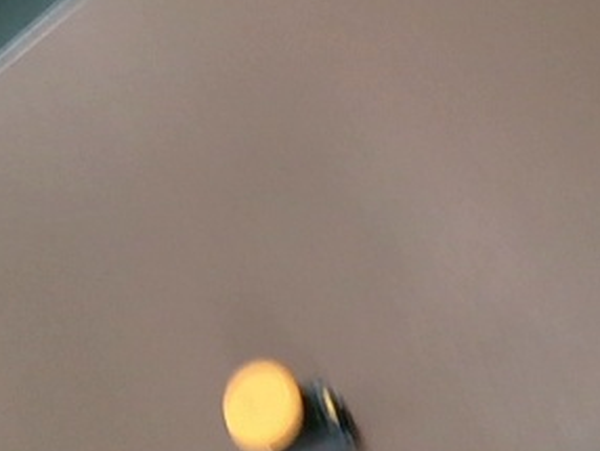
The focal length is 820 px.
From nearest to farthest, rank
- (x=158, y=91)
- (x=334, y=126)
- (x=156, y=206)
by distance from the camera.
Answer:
1. (x=334, y=126)
2. (x=156, y=206)
3. (x=158, y=91)

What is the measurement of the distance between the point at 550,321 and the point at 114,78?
0.372 meters

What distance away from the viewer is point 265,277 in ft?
1.610

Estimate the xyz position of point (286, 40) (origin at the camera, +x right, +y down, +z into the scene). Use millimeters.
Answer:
(-9, -127, 557)

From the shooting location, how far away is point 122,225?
55.3cm

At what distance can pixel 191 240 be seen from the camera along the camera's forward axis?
0.524 m

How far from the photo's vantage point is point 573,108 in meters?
0.449

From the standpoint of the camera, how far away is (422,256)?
452mm

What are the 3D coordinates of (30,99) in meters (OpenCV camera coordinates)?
(-0.212, -0.100, 0.643)

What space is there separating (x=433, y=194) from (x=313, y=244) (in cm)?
7.7

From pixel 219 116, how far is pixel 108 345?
0.168 metres

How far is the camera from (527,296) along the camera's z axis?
41.9 centimetres

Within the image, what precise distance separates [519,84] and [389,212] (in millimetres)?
106

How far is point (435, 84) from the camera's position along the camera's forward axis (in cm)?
49.3

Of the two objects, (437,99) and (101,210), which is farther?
(101,210)

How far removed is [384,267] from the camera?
0.460 meters

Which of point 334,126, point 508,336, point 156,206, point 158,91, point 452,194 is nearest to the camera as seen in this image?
point 508,336

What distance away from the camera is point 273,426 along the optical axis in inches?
14.37

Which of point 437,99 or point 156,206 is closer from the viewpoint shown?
point 437,99

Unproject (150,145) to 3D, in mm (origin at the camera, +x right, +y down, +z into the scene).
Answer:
(-105, -56, 571)

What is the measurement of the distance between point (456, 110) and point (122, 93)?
25.7cm

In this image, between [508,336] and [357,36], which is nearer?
[508,336]

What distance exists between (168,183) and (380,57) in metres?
0.164
